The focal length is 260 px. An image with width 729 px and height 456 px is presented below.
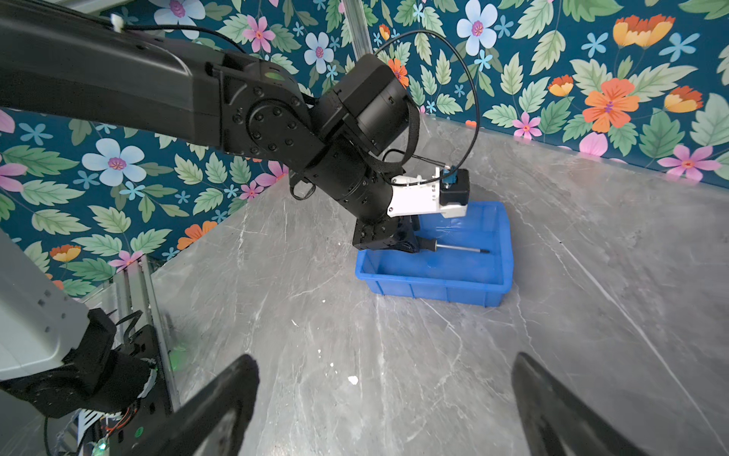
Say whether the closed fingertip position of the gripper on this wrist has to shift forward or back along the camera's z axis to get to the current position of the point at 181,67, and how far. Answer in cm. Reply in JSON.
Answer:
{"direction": "forward", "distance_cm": 7.2}

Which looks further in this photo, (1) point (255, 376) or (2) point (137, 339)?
(2) point (137, 339)

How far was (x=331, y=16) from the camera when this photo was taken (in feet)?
2.198

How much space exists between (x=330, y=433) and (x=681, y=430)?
339 mm

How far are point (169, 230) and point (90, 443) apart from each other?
399 millimetres

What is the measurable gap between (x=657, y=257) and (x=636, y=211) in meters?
0.075

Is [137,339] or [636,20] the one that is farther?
[137,339]

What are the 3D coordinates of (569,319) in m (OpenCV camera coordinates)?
(0.227, 0.112, 0.307)

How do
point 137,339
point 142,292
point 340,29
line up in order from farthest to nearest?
1. point 340,29
2. point 142,292
3. point 137,339

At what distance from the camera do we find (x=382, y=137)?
0.245 metres

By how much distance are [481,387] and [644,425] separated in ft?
0.465

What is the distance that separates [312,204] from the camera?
0.572m

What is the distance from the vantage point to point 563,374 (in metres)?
0.276

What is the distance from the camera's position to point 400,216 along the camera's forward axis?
0.305 m

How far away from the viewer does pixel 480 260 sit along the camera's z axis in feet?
1.248

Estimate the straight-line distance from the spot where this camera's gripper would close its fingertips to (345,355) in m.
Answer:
0.285

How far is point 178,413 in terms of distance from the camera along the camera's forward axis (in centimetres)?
6.5

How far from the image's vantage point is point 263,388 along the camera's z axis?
346 mm

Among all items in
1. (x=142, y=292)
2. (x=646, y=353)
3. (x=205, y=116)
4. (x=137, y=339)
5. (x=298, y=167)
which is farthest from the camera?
(x=142, y=292)

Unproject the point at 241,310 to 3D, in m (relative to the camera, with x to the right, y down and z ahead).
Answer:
(-0.238, 0.145, 0.436)

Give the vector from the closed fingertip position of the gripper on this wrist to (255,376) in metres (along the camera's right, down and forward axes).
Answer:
(-0.045, 0.004, 0.000)

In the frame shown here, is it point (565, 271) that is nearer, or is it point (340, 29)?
point (565, 271)

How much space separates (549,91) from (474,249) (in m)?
0.328

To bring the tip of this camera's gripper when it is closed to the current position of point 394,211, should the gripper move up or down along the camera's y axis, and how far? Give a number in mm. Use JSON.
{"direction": "up", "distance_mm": 59}

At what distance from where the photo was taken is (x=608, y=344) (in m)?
0.282

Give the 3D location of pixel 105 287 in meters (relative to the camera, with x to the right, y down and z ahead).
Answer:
(-0.607, 0.140, 0.563)

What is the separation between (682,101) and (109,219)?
1025 mm
